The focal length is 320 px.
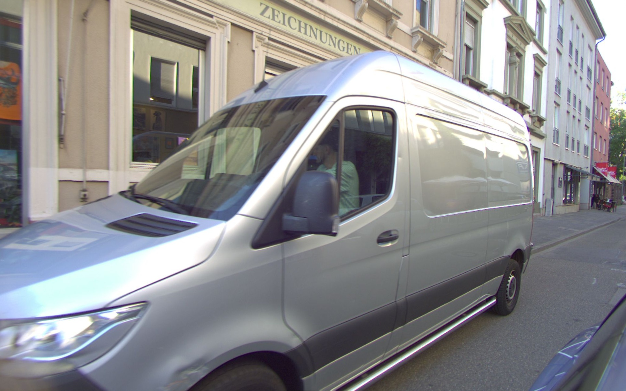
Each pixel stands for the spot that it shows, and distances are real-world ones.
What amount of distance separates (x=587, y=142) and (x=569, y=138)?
5.15 meters

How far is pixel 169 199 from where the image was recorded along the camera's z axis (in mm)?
1863

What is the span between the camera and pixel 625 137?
42661 mm

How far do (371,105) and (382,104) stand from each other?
0.33 feet

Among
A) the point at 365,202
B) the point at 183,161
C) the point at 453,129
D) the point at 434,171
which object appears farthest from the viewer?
the point at 183,161

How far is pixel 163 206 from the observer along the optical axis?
1.81 m

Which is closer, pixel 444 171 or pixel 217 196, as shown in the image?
pixel 217 196

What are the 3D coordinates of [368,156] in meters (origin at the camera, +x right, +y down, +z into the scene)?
(0.43, -0.24, 2.32)

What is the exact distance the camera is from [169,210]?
5.78 feet

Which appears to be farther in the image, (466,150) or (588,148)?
(588,148)

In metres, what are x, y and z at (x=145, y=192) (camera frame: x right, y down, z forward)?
(-1.05, 0.01, 2.08)

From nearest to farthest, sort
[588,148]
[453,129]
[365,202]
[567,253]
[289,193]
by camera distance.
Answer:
[289,193]
[365,202]
[453,129]
[567,253]
[588,148]

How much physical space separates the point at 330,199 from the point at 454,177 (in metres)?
1.38

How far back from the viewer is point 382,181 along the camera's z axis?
7.83 feet

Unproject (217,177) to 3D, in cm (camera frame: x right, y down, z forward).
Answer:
(-50, -8, 176)

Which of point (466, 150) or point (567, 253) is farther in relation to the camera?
point (567, 253)

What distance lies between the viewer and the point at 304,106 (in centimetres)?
196

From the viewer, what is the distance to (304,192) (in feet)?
5.54

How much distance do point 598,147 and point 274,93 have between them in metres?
36.0

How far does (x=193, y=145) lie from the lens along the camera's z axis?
312 centimetres

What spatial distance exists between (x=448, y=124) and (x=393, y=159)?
2.57 ft

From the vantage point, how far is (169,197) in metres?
1.90

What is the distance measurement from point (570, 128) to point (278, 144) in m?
26.4
